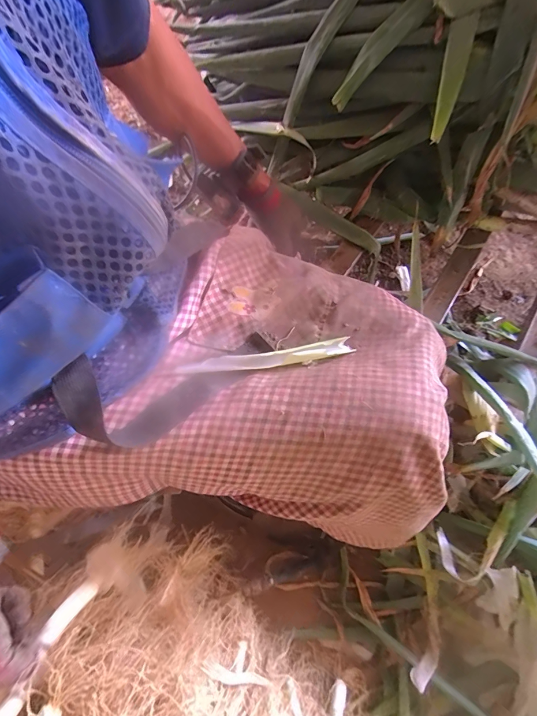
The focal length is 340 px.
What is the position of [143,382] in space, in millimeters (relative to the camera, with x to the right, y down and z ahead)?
(-118, 23, 317)

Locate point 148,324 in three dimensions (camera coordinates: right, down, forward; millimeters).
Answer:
(-107, -29, 298)

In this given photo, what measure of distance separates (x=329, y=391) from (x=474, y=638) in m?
0.664

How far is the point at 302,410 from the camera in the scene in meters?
0.308

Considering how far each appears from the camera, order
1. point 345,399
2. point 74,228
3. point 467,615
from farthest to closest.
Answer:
1. point 467,615
2. point 345,399
3. point 74,228

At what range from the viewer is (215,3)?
603 millimetres

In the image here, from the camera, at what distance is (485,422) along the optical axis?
0.490 meters

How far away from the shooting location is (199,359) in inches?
13.52

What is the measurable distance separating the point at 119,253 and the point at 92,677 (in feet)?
1.368

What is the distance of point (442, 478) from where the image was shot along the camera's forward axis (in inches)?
12.41

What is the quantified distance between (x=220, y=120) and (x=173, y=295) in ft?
0.825

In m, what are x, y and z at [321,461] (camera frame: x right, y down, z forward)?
(0.049, 0.096, 0.313)

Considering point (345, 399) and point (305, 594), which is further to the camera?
point (305, 594)

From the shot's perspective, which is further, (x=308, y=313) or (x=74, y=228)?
(x=308, y=313)

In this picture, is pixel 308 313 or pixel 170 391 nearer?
pixel 170 391

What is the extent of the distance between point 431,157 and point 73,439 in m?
0.621

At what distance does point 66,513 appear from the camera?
1.834 feet

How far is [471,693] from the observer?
0.615 meters

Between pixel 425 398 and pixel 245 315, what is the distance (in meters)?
0.193

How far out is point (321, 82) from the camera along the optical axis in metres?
0.500

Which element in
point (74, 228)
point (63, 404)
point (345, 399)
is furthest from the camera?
point (345, 399)

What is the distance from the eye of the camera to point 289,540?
692mm

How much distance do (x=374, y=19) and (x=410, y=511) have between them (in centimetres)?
63.1
